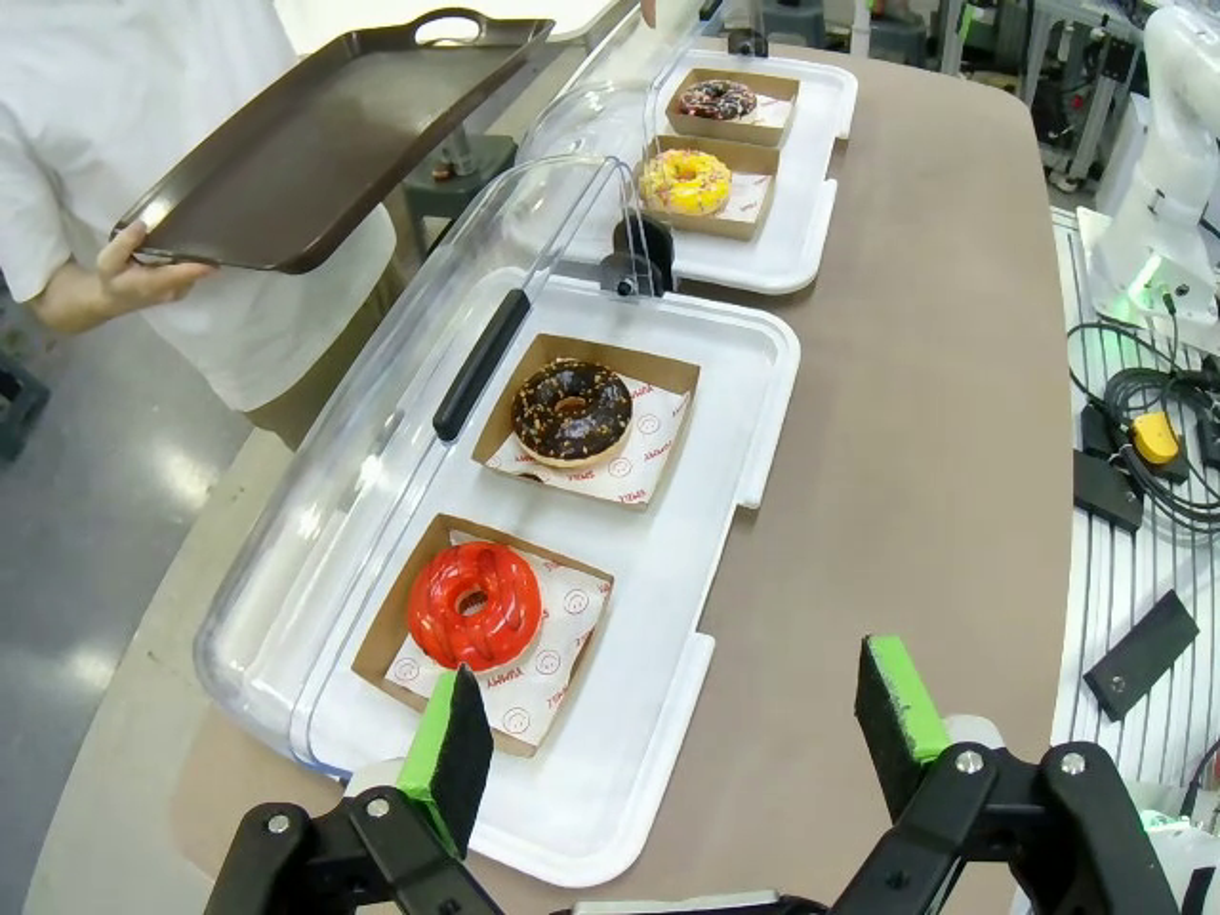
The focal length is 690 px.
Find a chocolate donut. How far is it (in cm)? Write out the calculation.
Position in the image: (574, 405)
Edges: (513, 402), (629, 425)
Size in the image = √((629 − 513)² + (425 − 402)²) = 118 px
Real size ≈ 9.2 cm
Distance from the camera = focal length × real size ÷ size in the image = 690 × 9.2 ÷ 118 = 53.8 cm
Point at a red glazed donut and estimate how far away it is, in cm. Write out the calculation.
Position in the image: (485, 639)
Edges: (428, 655), (524, 559)
Size in the image = √((524 − 428)² + (655 − 559)²) = 136 px
Real size ≈ 9.1 cm
Distance from the camera = focal length × real size ÷ size in the image = 690 × 9.1 ÷ 136 = 46.2 cm
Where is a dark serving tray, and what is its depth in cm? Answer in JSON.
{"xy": [269, 195], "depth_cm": 48.3}
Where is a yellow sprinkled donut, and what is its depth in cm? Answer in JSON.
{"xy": [689, 182], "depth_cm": 65.4}
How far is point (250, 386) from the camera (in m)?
0.763
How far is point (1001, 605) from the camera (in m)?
0.437
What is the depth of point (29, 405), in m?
1.848
